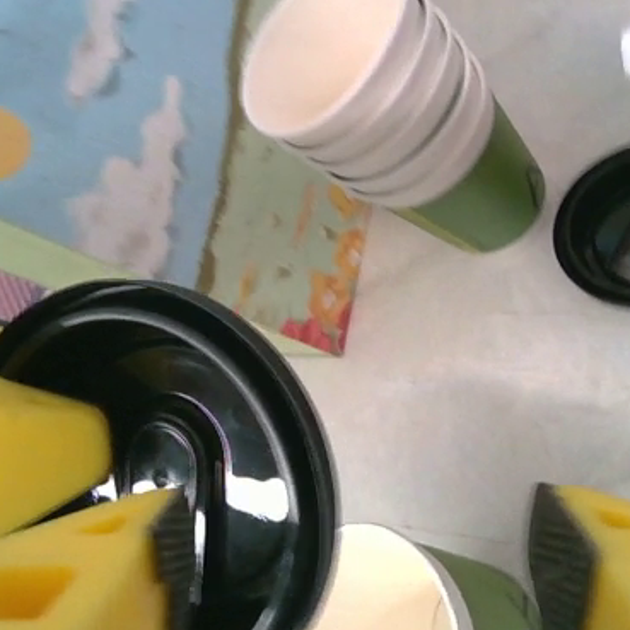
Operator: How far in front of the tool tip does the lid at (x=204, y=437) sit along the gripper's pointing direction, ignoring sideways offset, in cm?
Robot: 4.0
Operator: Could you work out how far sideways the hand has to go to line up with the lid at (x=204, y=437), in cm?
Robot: 3.2 to the left
